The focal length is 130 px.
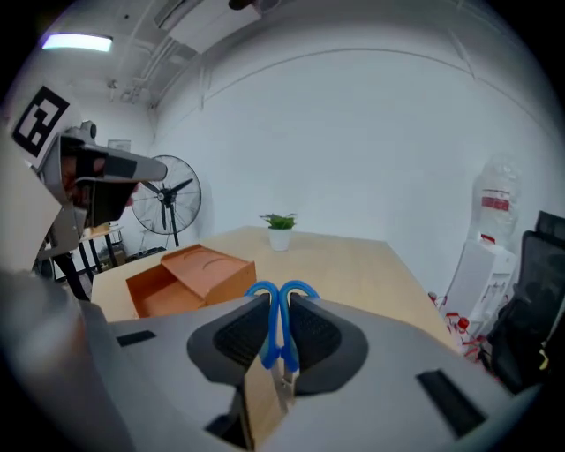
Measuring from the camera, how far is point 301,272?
0.401 meters

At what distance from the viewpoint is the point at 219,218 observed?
1.191 meters

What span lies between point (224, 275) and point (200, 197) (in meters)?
1.139

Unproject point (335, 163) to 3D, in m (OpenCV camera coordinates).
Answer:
(0.312, -0.374, 0.707)

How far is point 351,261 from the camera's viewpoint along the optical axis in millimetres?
458

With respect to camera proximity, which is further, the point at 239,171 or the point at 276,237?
the point at 239,171

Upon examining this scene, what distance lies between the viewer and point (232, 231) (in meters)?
0.860

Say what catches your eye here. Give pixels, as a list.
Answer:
- scissors [280, 326]

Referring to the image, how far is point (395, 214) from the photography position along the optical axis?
24.48 inches

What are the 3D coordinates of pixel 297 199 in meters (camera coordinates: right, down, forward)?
(0.095, -0.180, 0.853)

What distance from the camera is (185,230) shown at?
1511 millimetres

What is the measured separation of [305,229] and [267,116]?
0.865 meters

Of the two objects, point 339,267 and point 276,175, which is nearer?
point 339,267

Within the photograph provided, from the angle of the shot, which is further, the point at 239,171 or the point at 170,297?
the point at 239,171

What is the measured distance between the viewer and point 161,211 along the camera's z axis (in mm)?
1014

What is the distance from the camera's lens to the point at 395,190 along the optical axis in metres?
0.599

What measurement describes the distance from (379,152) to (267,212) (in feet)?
2.667

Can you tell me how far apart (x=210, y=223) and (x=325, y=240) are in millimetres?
1116
